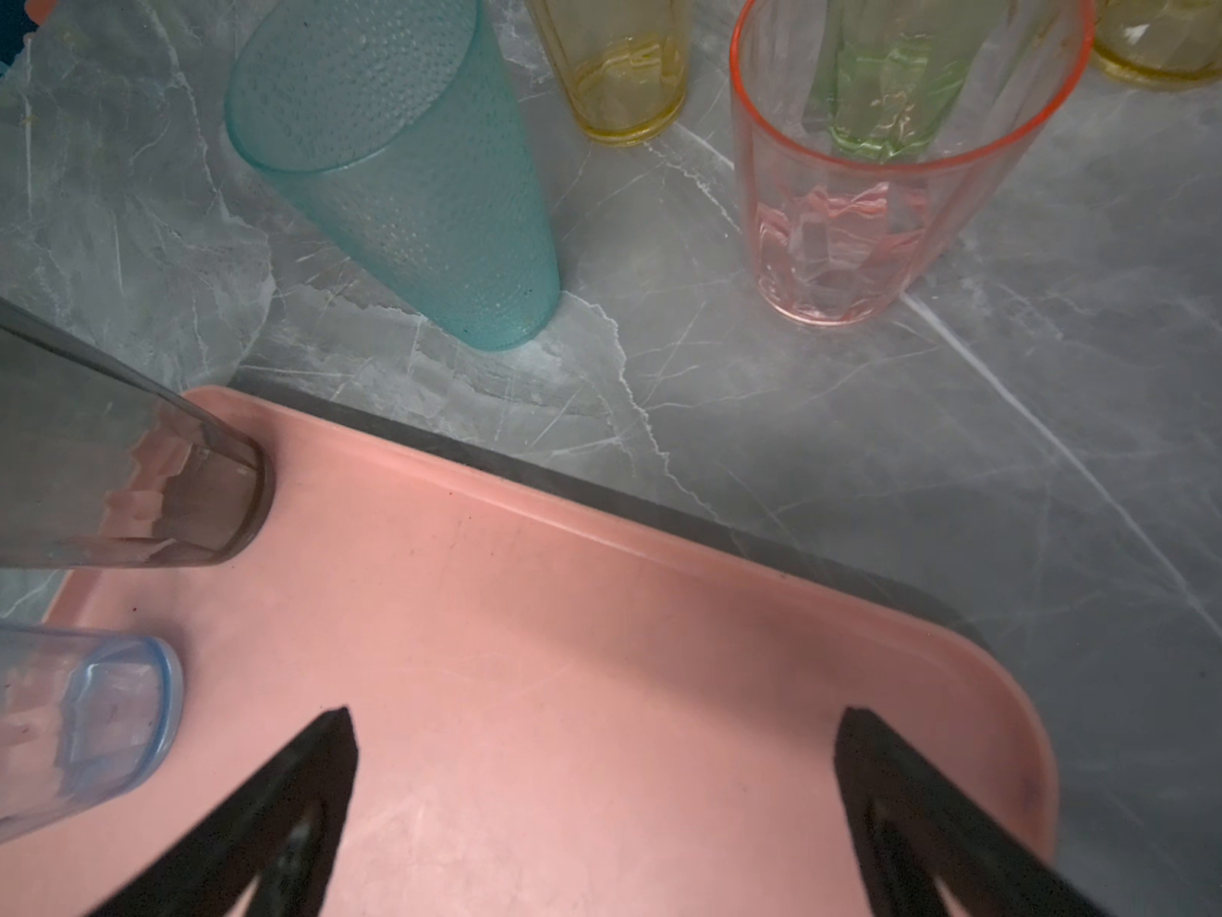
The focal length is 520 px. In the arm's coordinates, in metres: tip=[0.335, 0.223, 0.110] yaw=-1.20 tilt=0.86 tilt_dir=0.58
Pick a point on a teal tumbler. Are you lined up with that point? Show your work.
Teal tumbler: at (412, 147)
Spot straight below the gripper: (649, 699)
Offset right in the picture: about -0.040 m
Offset up in the picture: about 0.126 m
Picture right, in the arm's axes = (cos(yaw), sin(yaw)) = (cos(-1.20), sin(-1.20)) = (0.362, -0.932)
Picture up, in the arm's axes = (-sin(yaw), cos(yaw)) = (0.932, 0.362)
Move = offset right * picture right + offset up * picture up = -0.040 * (0.362, -0.932) + 0.126 * (0.932, 0.362) = (0.103, 0.083) m
Goal = tip + move = (0.335, 0.223) + (0.103, 0.083) = (0.438, 0.306) m
Distance to move = sqrt(0.103^2 + 0.083^2) = 0.132 m
Lined up (within 0.02 m)? 0.132 >= 0.02, so no
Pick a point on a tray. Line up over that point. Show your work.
Tray: at (595, 685)
Spot straight below the gripper: (649, 699)
Offset right in the picture: about -0.020 m
Offset up in the picture: about 0.004 m
Picture right, in the arm's axes = (cos(yaw), sin(yaw)) = (cos(-1.20), sin(-1.20)) = (0.362, -0.932)
Picture up, in the arm's axes = (-sin(yaw), cos(yaw)) = (0.932, 0.362)
Move = offset right * picture right + offset up * picture up = -0.020 * (0.362, -0.932) + 0.004 * (0.932, 0.362) = (-0.004, 0.020) m
Goal = tip + move = (0.335, 0.223) + (-0.004, 0.020) = (0.331, 0.243) m
Distance to move = sqrt((-0.004)^2 + 0.020^2) = 0.02040 m
Lined up before the move (within 0.02 m)? 0.02040 >= 0.02, so no
